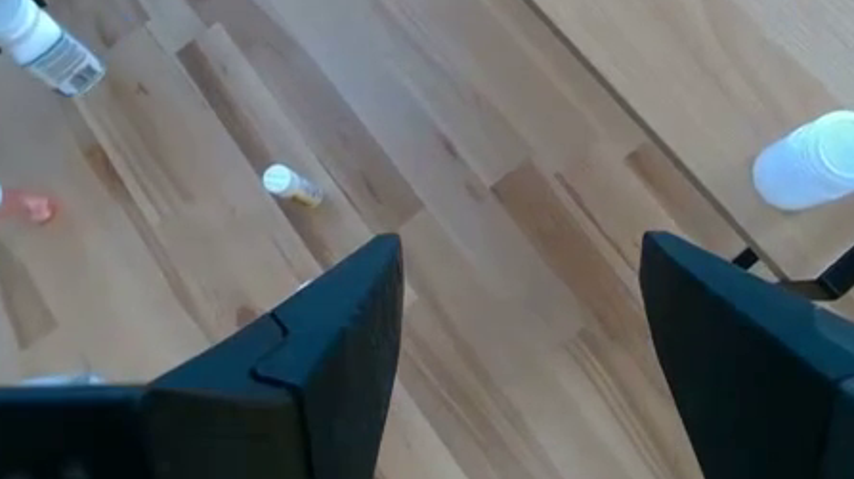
In this image, how far are the gripper's fingertips from the bottle at pixel <4, 16>, in inches? approx. 17 inches
